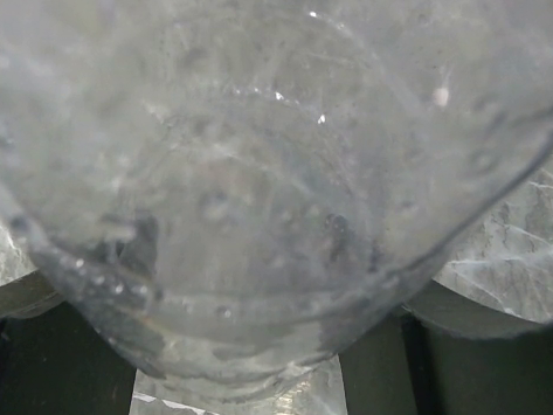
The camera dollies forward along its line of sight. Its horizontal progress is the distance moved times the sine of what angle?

19°

